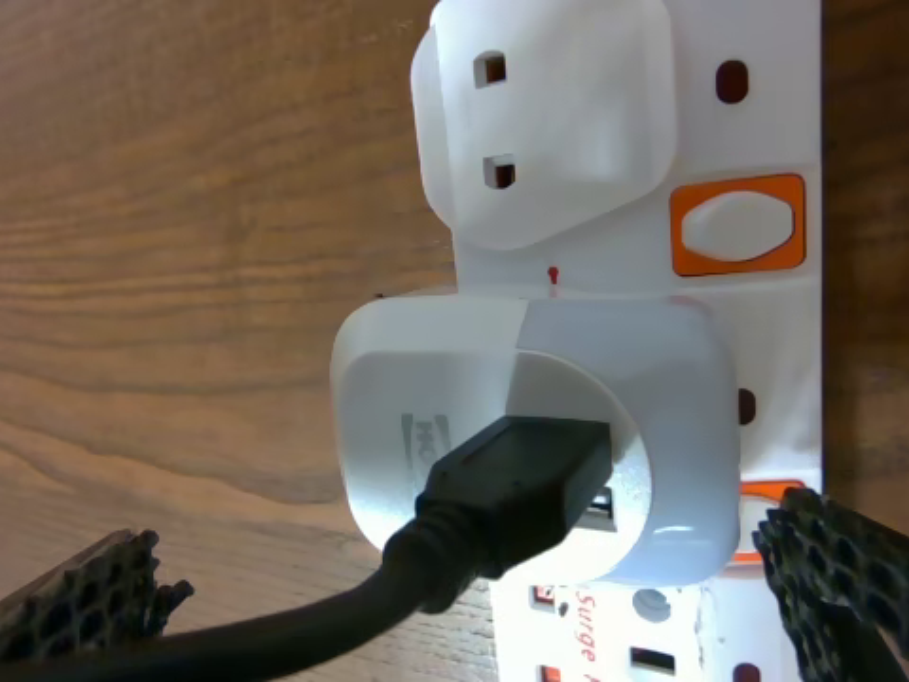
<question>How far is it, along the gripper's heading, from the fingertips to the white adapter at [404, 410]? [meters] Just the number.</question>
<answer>0.016</answer>
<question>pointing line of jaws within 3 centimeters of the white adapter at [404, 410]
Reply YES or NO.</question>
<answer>YES</answer>
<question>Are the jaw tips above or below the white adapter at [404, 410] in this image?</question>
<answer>below</answer>
